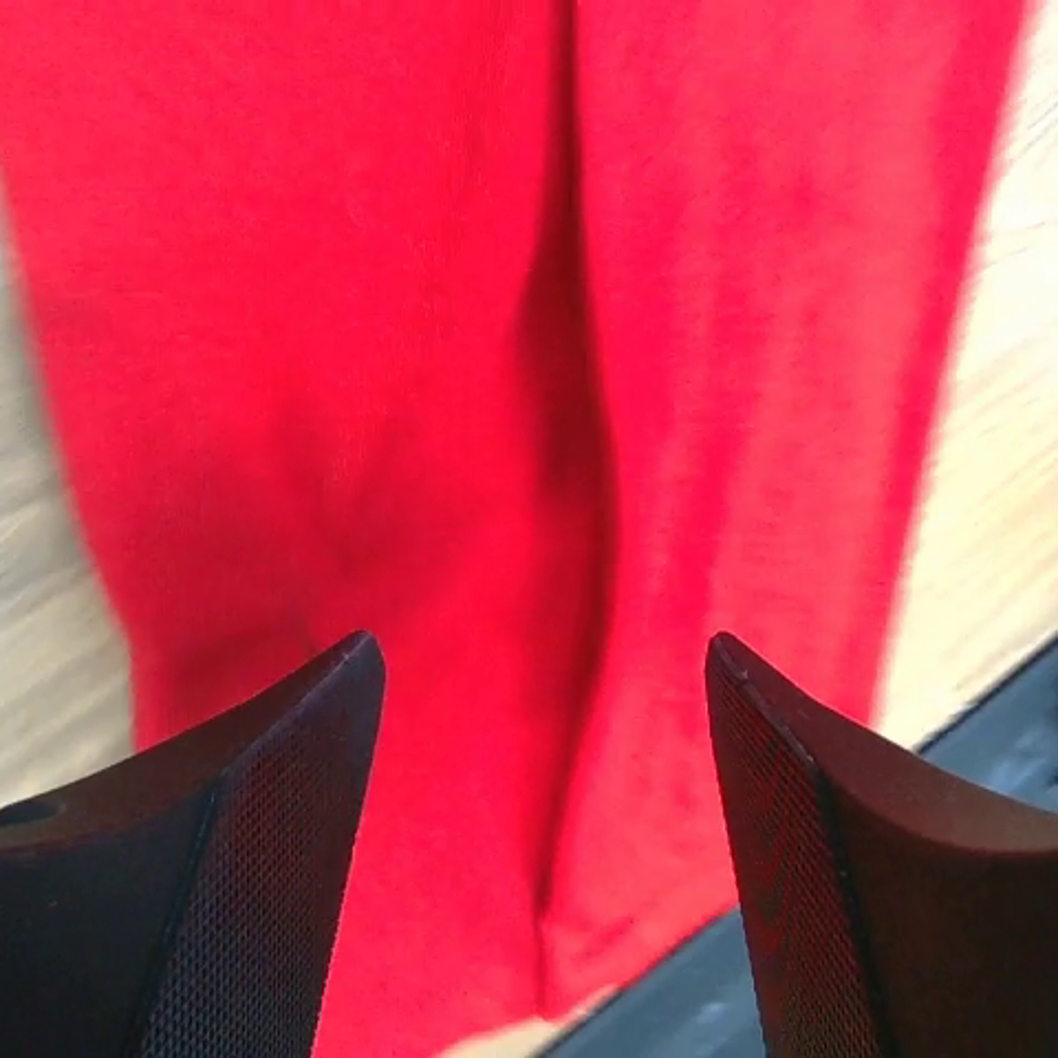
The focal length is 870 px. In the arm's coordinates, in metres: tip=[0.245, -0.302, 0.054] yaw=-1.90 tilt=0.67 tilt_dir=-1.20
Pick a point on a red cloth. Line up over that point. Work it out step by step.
Red cloth: pixel (497, 336)
Going straight down, the gripper lands at: (453, 565)
Gap right in the picture ≈ 0.009 m
Gap up in the picture ≈ 0.047 m
Picture right, in the arm's axes = (cos(yaw), sin(yaw)) = (cos(-1.90), sin(-1.90)) = (-0.323, -0.946)
Picture up, in the arm's axes = (-sin(yaw), cos(yaw)) = (0.946, -0.323)
Move = gap right × picture right + gap up × picture up = 0.009 × (-0.323, -0.946) + 0.047 × (0.946, -0.323) = (0.042, -0.024) m
Goal = tip + move = (0.245, -0.302) + (0.042, -0.024) = (0.287, -0.326) m
Length of the move = √(0.042² + (-0.024)²) = 0.048 m
Already lined up (within 0.02 m)? 0.048 ≥ 0.02, so no
